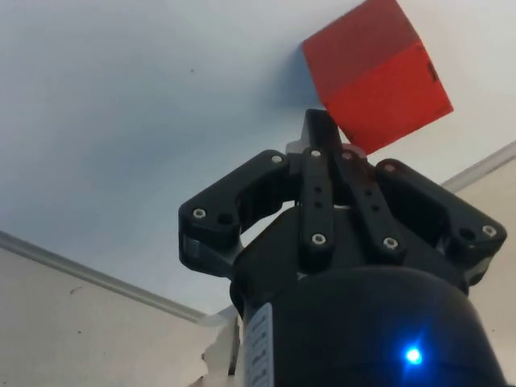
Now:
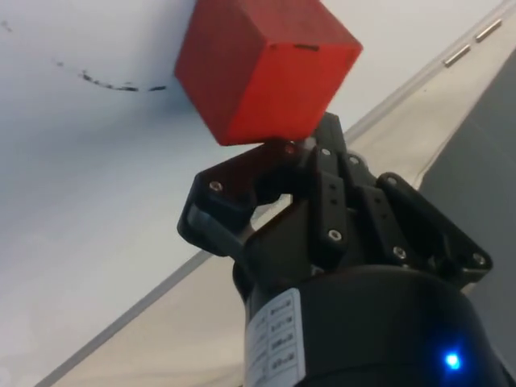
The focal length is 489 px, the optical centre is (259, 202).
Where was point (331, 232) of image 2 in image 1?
moved
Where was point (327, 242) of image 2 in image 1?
moved
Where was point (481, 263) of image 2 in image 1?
moved
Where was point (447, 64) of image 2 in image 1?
out of view
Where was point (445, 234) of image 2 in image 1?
moved
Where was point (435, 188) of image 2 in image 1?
out of view
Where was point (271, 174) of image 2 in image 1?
moved
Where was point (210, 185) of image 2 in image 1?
moved
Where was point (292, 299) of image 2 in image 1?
moved
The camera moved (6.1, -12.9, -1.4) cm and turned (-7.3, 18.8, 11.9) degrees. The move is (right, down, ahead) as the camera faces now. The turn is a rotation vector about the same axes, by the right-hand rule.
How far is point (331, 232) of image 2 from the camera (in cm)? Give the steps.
In image 1: it moved, so can't triangulate
Depth by eye: about 14.0 cm
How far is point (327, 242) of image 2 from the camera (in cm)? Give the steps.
In image 1: it moved, so can't triangulate
Depth by eye: about 13.5 cm
